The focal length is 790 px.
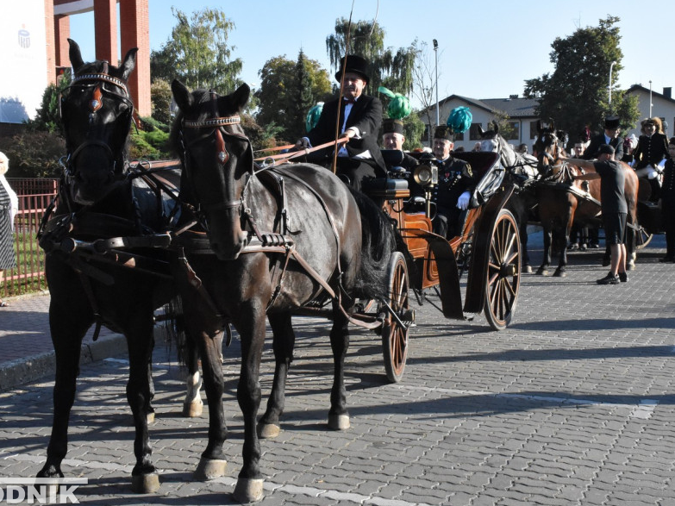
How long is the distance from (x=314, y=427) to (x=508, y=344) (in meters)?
3.44

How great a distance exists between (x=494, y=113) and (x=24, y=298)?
56560 mm

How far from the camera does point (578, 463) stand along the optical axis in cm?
495

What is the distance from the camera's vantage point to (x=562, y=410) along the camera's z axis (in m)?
6.10

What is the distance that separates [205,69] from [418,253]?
5488cm

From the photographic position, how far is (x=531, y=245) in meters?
19.4

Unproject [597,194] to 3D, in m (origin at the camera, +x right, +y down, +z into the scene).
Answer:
(4.97, -1.12, 15.03)

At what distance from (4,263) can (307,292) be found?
21.2ft

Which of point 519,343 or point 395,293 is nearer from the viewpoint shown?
point 395,293

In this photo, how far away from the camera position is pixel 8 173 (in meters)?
27.5

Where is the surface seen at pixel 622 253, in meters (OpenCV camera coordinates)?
(4.81, 0.01, 13.27)

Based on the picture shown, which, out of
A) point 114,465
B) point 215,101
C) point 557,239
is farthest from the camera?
point 557,239

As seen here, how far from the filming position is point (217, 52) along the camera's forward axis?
60915 mm

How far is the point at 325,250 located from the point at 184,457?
5.26ft

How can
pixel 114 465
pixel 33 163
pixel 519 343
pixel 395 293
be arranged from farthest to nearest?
pixel 33 163 → pixel 519 343 → pixel 395 293 → pixel 114 465

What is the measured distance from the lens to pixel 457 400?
639 centimetres

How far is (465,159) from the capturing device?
31.5 feet

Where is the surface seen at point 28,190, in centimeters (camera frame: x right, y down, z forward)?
(-904, -182, 2326)

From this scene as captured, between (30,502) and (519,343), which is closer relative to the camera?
(30,502)

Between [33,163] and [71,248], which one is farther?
[33,163]

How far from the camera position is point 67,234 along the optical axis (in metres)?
4.31

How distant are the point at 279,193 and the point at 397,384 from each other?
2798 mm

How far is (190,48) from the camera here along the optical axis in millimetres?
59224
